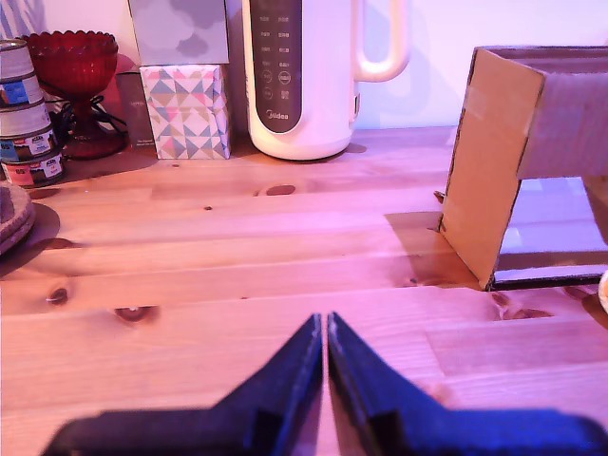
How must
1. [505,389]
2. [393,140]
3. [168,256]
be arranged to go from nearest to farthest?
[505,389], [168,256], [393,140]

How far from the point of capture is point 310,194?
490mm

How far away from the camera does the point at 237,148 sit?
2.018ft

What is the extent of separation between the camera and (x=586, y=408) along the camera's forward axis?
25.6 cm

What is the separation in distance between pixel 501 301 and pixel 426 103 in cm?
46.7

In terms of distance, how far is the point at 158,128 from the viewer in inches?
22.13

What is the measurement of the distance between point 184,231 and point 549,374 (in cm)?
33.0

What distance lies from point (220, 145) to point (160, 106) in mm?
88

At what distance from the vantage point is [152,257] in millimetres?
390

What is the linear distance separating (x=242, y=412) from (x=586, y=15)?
834 mm

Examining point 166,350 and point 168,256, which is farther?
point 168,256

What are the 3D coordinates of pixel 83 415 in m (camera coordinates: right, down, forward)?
(-0.133, 0.109, 0.256)

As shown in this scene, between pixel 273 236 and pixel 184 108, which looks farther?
pixel 184 108

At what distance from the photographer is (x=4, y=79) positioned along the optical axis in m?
0.427

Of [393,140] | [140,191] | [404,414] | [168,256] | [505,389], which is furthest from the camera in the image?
[393,140]

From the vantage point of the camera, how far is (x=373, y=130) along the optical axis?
0.673 m

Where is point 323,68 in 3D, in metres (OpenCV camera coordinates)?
(0.020, -0.196, 0.516)

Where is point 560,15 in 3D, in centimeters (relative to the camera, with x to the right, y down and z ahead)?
(39.1, -33.3, 66.1)

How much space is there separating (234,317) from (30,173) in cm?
34.2

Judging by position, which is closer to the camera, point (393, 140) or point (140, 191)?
point (140, 191)

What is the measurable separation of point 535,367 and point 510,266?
0.101m

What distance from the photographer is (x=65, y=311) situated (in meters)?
0.332

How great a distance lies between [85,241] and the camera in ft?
1.357
